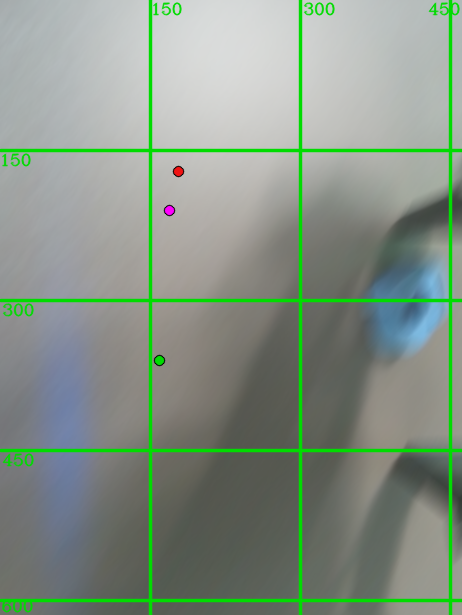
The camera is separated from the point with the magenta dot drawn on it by 9 cm.
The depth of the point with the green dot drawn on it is 9 cm.
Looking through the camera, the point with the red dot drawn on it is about 9 cm away.
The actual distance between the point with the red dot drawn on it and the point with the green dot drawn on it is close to 3 cm.
